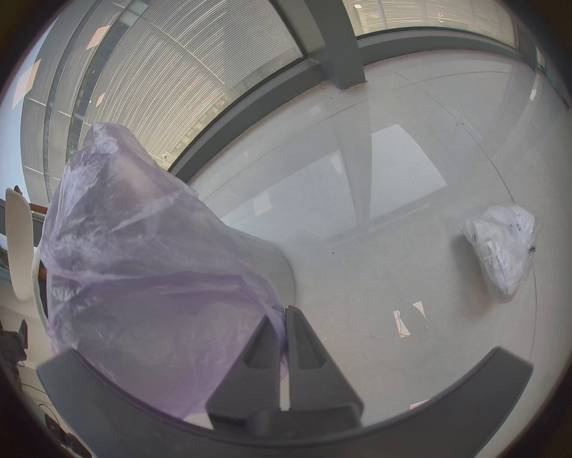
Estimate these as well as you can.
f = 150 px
The spot at x=418, y=221 closer than 300 millimetres to the lens?
A. No
B. Yes
Answer:
B
Farther one, the spot at x=364, y=286 or the spot at x=307, y=312?
A. the spot at x=364, y=286
B. the spot at x=307, y=312
Answer:
B
Can you tell how far the spot at x=400, y=303 is from the camera?
A. 16 millimetres
B. 34 millimetres
C. 71 millimetres
D. 147 millimetres
Answer:
D
Estimate the camera's range to the spot at x=396, y=343.
A. 69 millimetres
B. 136 millimetres
C. 269 millimetres
D. 532 millimetres
Answer:
B
